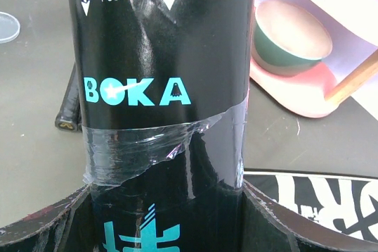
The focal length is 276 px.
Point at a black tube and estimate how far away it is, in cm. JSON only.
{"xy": [163, 43], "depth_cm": 7.5}
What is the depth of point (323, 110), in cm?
52.1
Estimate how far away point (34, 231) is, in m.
0.076
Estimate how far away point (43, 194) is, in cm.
33.6
